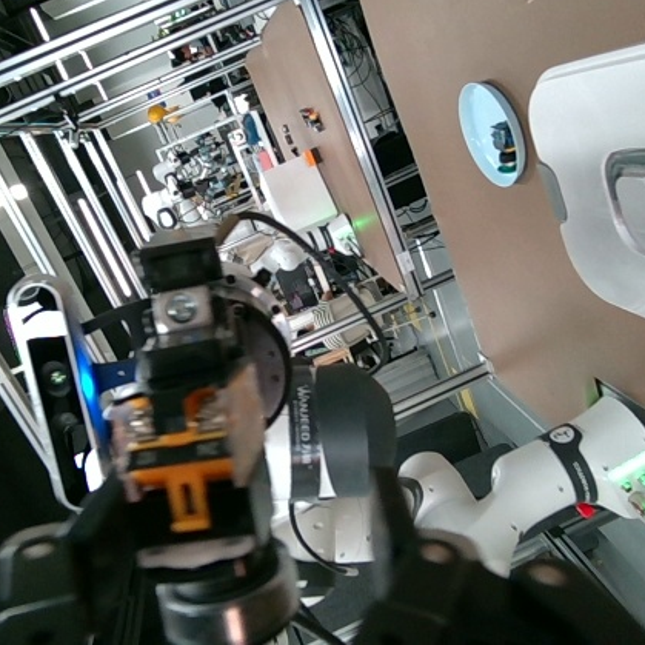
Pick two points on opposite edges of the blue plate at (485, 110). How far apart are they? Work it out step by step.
True size ≈ 17.5 cm
Edge pixels: (476, 84), (510, 185)
Apparent size = √((510 - 476)² + (185 - 84)²) = 107 px
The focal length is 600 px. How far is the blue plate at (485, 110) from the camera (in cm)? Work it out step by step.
Distance from the camera = focal length · true size / apparent size = 600 · 17.5 / 107 = 98.1 cm
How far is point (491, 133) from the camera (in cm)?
98.4
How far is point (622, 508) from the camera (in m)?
0.95
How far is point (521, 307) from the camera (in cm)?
125.0
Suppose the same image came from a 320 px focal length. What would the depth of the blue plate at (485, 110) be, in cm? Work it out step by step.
Distance from the camera = focal length · true size / apparent size = 320 · 17.5 / 107 = 52.3 cm
